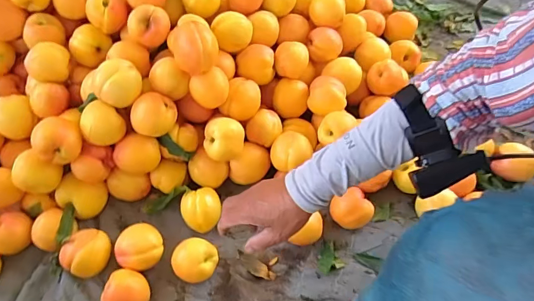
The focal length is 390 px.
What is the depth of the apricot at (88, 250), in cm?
58.0
